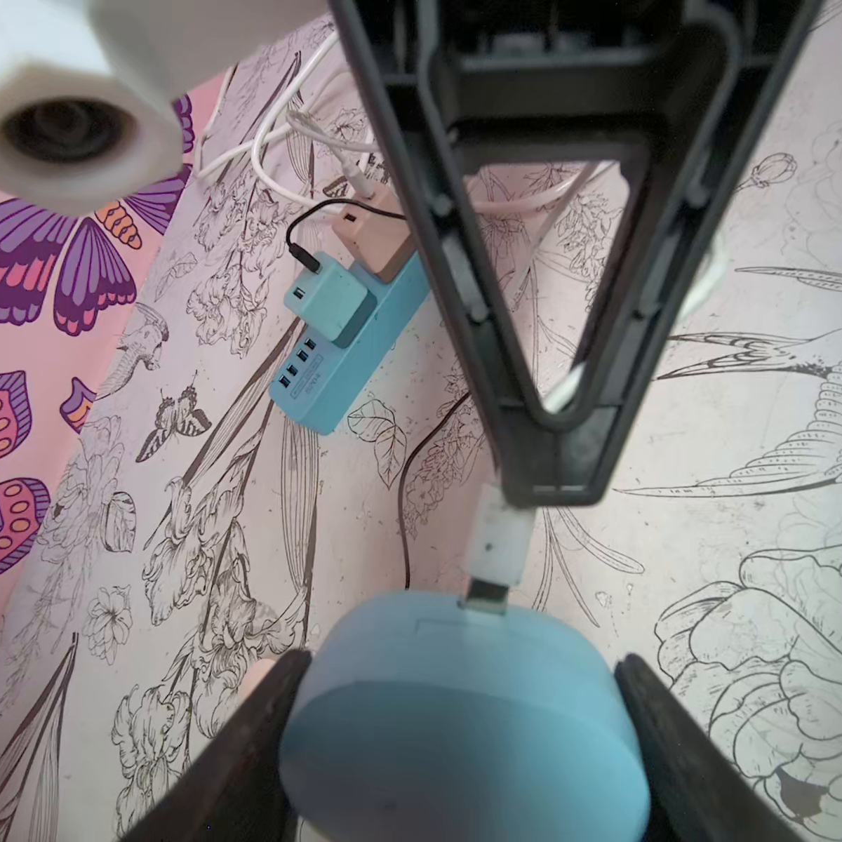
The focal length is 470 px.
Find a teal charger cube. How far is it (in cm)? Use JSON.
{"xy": [323, 304], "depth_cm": 29.4}
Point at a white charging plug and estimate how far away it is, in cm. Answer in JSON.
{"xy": [498, 540], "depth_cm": 8.1}
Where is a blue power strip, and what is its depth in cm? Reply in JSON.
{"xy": [338, 343], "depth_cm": 31.6}
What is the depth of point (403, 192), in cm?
6.8
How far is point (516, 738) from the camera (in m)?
0.066
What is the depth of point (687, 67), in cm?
6.3
